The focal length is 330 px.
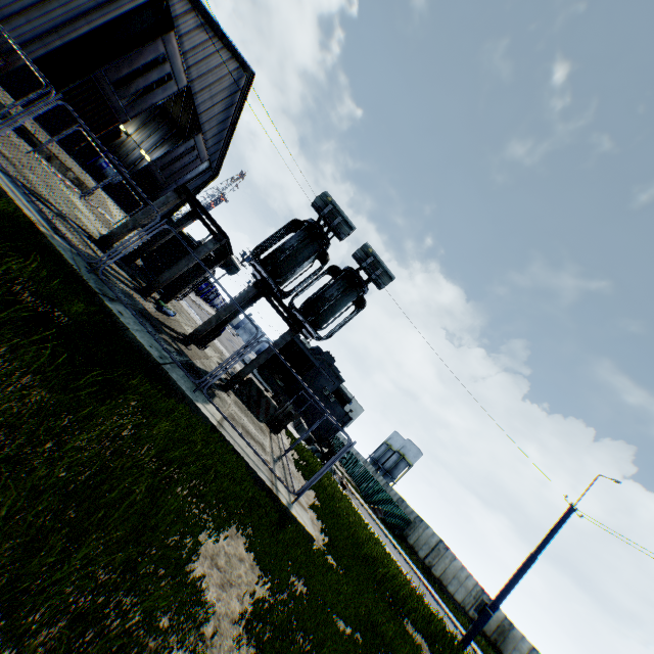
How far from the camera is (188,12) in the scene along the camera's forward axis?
21297mm

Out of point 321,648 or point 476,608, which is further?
point 476,608

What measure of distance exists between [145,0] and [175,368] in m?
23.8

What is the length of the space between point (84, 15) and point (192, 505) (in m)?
25.9

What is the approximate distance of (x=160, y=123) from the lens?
39125 millimetres

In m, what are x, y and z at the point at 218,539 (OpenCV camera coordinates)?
(-1.43, 2.79, 4.31)

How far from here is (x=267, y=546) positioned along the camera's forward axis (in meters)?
5.18

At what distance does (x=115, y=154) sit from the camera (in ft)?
129

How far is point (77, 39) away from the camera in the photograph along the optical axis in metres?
18.1

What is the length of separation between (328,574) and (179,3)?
98.8 ft

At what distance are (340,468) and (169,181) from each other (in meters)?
37.5

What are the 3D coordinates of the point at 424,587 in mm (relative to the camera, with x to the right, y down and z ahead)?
(7102, 18926, 23797)

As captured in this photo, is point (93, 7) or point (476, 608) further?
point (93, 7)

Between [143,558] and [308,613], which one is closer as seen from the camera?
[143,558]

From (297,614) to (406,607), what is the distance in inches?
231

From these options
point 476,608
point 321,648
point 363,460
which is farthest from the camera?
point 363,460

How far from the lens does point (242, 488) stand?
6215 millimetres

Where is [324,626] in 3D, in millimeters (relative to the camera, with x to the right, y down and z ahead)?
(-34, 4031, 4395)

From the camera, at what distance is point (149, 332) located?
310 inches

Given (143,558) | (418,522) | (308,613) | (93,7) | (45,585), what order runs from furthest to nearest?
(418,522), (93,7), (308,613), (143,558), (45,585)

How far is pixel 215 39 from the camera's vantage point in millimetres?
24266

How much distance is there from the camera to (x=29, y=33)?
16625 mm

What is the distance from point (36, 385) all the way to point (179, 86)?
30.5m
